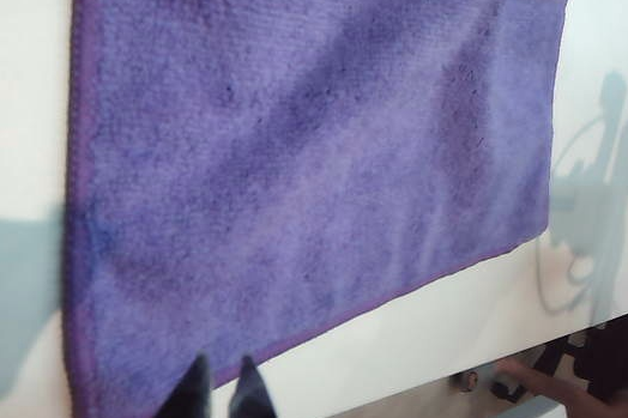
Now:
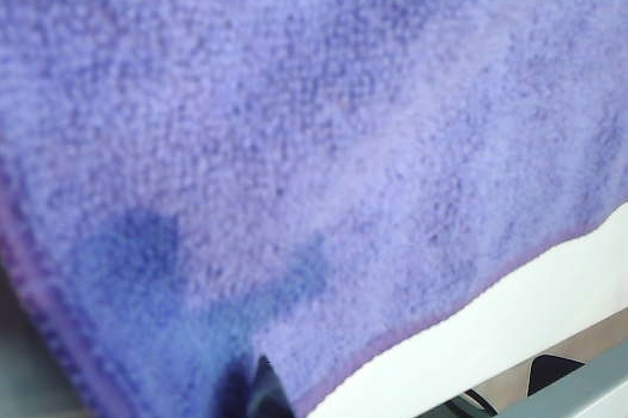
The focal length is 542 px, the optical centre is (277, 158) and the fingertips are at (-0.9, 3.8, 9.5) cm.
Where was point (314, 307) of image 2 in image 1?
[233, 310]
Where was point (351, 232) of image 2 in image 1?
[260, 263]
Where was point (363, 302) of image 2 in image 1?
[264, 314]
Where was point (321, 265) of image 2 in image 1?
[240, 282]
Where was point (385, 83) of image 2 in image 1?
[284, 174]
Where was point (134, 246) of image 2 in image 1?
[149, 251]
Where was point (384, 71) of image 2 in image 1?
[283, 168]
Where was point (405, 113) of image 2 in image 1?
[294, 193]
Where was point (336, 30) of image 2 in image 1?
[257, 147]
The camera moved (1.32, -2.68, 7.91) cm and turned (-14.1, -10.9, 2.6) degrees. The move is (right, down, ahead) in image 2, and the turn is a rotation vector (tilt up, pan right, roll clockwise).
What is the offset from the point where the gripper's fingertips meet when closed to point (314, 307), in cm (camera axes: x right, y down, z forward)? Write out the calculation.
In image 1: (233, 310)
Lens distortion: small
Without the rotation = (233, 310) rotated by (14.1, 10.9, -2.6) degrees = (340, 172)
Shift in y = 172 − 307 = -135 px
Pixels from centre = 172 − 158 = 14 px
Depth = (focal length × move down − pixels from centre × move ahead) ÷ shift = (542 × (-2.68) − 14 × 7.91) ÷ (-135) = (-1452.56 − 110.74) ÷ (-135) = -1563.3 ÷ (-135) = 11.6 cm
Right of the camera = (x − centre x) × depth ÷ focal length = (314 − 277) × 11.6 ÷ 542 = 0.8 cm
Down from the camera = (y − centre y) × depth ÷ focal length = (307 − 158) × 11.6 ÷ 542 = 3.2 cm
Offset = (right, down, depth) − fingertips = (0.8, 3.2, 11.6) − (-0.9, 3.8, 9.5) = (1.7, -0.6, 2.1) cm
Would closing now pinch that exact spot? no
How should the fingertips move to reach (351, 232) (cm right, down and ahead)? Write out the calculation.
In image 1: (260, 263)
Lens distortion: small
Without the rotation = (260, 263) rotated by (14.1, 10.9, -2.6) degrees = (366, 127)
Shift in y = 127 − 232 = -105 px
Pixels from centre = 127 − 158 = -31 px
Depth = (focal length × move down − pixels from centre × move ahead) ÷ shift = (542 × (-2.68) − (-31) × 7.91) ÷ (-105) = (-1452.56 − (-245.21)) ÷ (-105) = -1207.35 ÷ (-105) = 11.5 cm
Right of the camera = (x − centre x) × depth ÷ focal length = (351 − 277) × 11.5 ÷ 542 = 1.6 cm
Down from the camera = (y − centre y) × depth ÷ focal length = (232 − 158) × 11.5 ÷ 542 = 1.6 cm
Offset = (right, down, depth) − fingertips = (1.6, 1.6, 11.5) − (-0.9, 3.8, 9.5) = (2.5, -2.2, 2.0) cm
Would closing now pinch that exact spot? no
